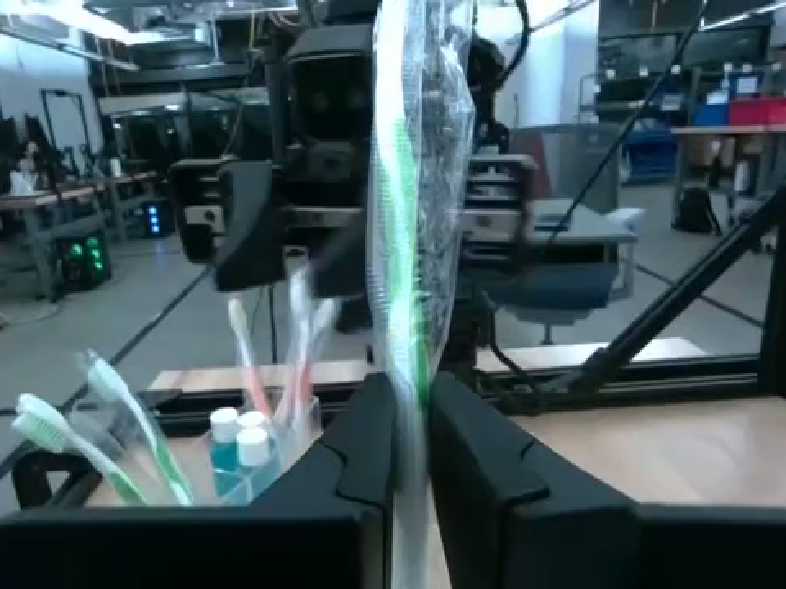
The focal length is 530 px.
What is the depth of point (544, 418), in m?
0.562
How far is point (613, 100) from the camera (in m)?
4.564
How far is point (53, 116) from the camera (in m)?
4.824
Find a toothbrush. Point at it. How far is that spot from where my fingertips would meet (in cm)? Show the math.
Where the fingertips would meet: pixel (404, 392), depth ~ 11.0 cm
Toothbrush: pixel (43, 426), depth ~ 30.3 cm
Ahead = object depth - fingertip depth = 30.3 - 11.0 = 19.3 cm
Right of the fingertips ~ -19.0 cm
Down from the fingertips ~ 5.4 cm
Distance = sqrt(ahead**2 + right**2 + down**2) = sqrt(19.3**2 + (-19.0)**2 + 5.4**2) = 27.6 cm
